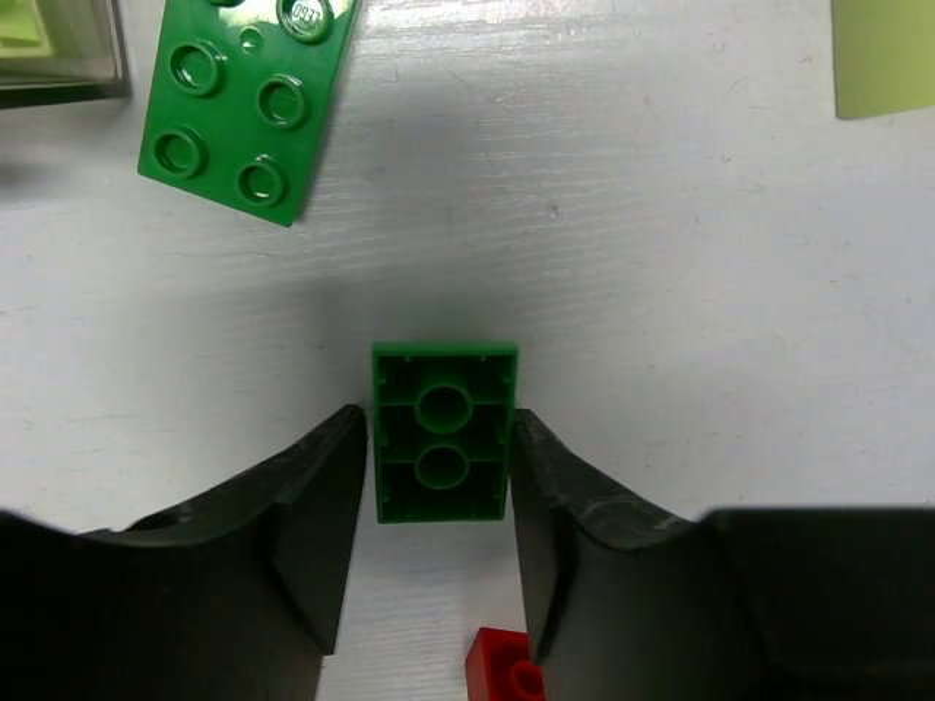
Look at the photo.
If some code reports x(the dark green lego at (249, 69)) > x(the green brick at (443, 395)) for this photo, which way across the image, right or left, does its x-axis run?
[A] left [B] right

[A] left

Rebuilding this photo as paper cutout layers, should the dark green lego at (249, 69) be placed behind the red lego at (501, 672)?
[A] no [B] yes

[A] no

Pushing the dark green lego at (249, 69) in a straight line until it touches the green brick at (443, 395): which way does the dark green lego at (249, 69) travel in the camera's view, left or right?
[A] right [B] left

[A] right

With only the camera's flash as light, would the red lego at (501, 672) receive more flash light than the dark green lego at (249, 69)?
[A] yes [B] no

[B] no

